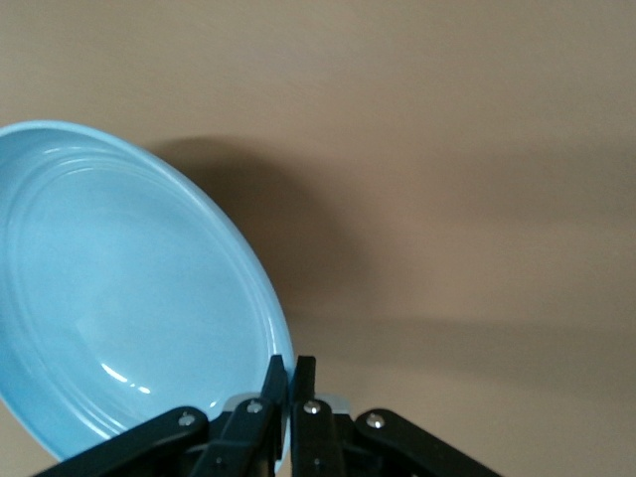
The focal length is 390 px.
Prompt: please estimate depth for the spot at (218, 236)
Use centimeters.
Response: 16.0 cm

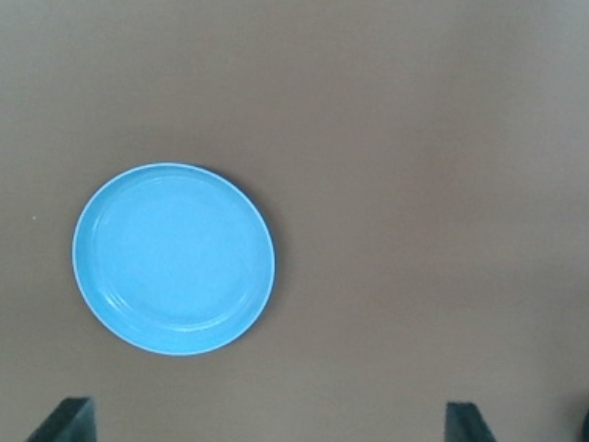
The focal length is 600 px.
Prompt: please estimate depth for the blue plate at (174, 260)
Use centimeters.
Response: 60.7 cm

